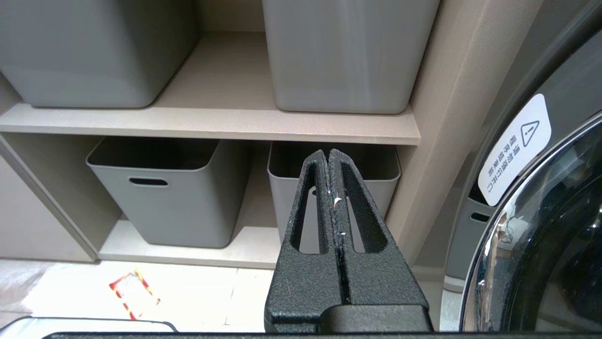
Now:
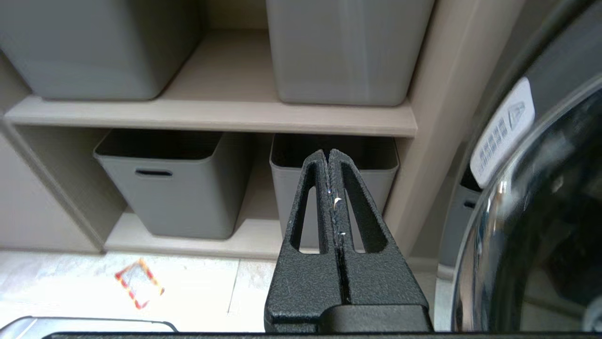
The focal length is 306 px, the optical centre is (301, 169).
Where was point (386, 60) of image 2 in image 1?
[388, 67]
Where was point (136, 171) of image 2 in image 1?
[130, 180]
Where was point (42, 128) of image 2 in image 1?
[32, 136]
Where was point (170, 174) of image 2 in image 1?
[165, 183]
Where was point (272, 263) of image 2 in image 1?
[270, 272]
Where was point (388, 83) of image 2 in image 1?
[389, 91]
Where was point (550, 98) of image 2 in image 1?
[569, 120]
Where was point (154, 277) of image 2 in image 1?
[150, 287]
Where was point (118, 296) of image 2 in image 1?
[113, 306]
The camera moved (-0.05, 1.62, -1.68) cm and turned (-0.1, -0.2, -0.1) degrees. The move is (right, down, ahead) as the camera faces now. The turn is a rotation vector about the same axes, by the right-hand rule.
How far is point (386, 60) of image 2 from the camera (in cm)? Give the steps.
Same point in image 1: (388, 67)
Lens distortion: small
Without the rotation = (388, 67) rotated by (0.1, 0.2, 0.1) degrees = (389, 66)
Disparity in y = 66 - 60 = 6 px, too small to triangulate
Depth by eye ≈ 45.9 cm
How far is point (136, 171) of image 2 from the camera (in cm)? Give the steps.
Same point in image 1: (130, 180)
Lens distortion: small
Without the rotation = (130, 180) rotated by (0.1, 0.2, 0.1) degrees = (131, 179)
Disparity in y = 179 - 171 = 8 px, too small to triangulate
Depth by eye ≈ 62.2 cm
